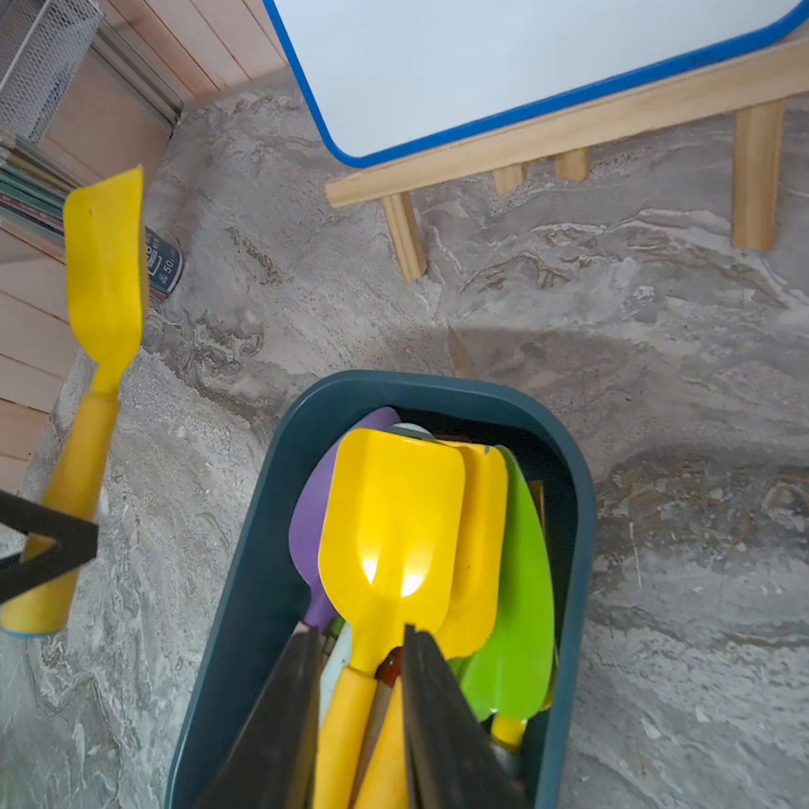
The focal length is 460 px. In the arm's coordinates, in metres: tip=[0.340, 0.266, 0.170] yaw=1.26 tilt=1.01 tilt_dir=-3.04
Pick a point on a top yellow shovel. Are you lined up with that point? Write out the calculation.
Top yellow shovel: pixel (101, 209)
Where the gripper would land if lowered vertically: (522, 639)
Error right in the picture ≈ -0.142 m
Error up in the picture ≈ 0.173 m
Picture right, in the arm's axes = (cos(yaw), sin(yaw)) = (cos(1.26), sin(1.26)) = (0.306, 0.952)
Picture up, in the arm's axes = (-sin(yaw), cos(yaw)) = (-0.952, 0.306)
Move = error right · picture right + error up · picture up = -0.142 · (0.306, 0.952) + 0.173 · (-0.952, 0.306) = (-0.208, -0.082) m
Target = tip + move = (0.340, 0.266) + (-0.208, -0.082) = (0.132, 0.184) m
Length of the move = √((-0.208)² + (-0.082)²) = 0.224 m
Lined up (within 0.02 m)? 0.224 ≥ 0.02, so no
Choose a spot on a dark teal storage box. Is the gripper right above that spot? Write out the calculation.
Dark teal storage box: pixel (484, 412)
Where the gripper would land if lowered vertically: (522, 639)
Error right in the picture ≈ -0.003 m
Error up in the picture ≈ 0.089 m
Picture right, in the arm's axes = (cos(yaw), sin(yaw)) = (cos(1.26), sin(1.26)) = (0.306, 0.952)
Picture up, in the arm's axes = (-sin(yaw), cos(yaw)) = (-0.952, 0.306)
Move = error right · picture right + error up · picture up = -0.003 · (0.306, 0.952) + 0.089 · (-0.952, 0.306) = (-0.086, 0.024) m
Target = tip + move = (0.340, 0.266) + (-0.086, 0.024) = (0.254, 0.290) m
Length of the move = √((-0.086)² + 0.024²) = 0.089 m
Lined up (within 0.02 m)? 0.089 ≥ 0.02, so no
